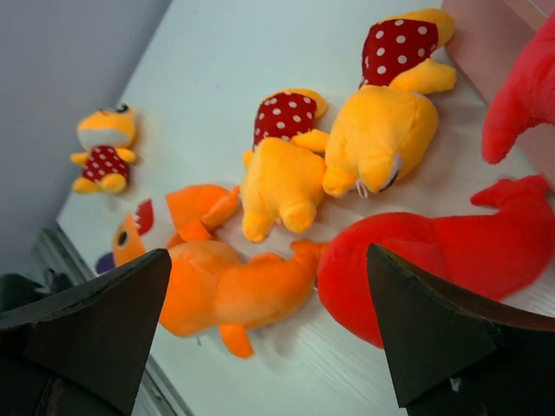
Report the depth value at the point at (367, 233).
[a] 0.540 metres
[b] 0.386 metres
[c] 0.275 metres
c
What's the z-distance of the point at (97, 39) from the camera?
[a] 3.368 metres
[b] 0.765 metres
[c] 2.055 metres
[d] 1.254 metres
b
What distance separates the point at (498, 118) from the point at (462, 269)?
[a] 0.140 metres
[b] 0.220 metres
a
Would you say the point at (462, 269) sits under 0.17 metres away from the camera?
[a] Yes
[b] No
b
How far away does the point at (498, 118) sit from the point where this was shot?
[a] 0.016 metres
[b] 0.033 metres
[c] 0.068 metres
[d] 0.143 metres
d
